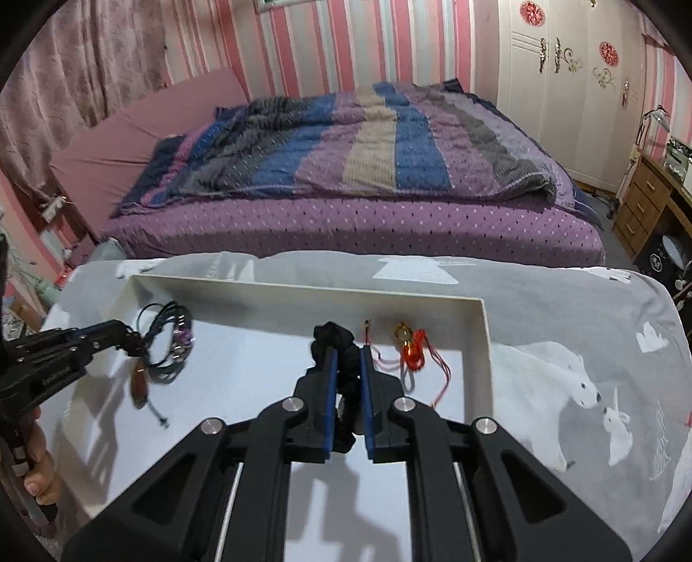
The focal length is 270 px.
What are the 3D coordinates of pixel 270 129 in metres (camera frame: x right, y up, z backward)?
(-0.406, 0.824, -1.213)

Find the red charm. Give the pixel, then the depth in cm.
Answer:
(411, 352), 16.7 cm

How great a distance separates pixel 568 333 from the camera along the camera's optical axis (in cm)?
16.6

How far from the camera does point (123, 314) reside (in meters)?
0.208

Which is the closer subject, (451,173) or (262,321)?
(262,321)

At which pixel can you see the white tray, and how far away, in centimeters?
(303,289), 18.6 centimeters

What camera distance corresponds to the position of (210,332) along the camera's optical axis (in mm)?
207

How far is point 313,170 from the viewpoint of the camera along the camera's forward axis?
0.821 metres

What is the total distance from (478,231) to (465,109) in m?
1.148

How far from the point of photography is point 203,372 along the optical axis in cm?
18.4

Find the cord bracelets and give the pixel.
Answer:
(167, 346)

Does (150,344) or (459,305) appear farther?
(150,344)

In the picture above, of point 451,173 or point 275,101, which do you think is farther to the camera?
point 275,101

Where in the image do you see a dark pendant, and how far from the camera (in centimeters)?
(139, 385), 16.5 centimeters

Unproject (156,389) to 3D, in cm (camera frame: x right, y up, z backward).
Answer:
(-16.3, -9.1, -17.3)

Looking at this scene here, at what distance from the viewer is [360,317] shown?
19.0cm

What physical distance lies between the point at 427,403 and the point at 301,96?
2.756m

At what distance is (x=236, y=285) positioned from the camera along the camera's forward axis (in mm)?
196

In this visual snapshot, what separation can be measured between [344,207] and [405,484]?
721 millimetres

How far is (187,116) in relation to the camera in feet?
4.714

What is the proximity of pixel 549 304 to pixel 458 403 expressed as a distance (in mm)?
127
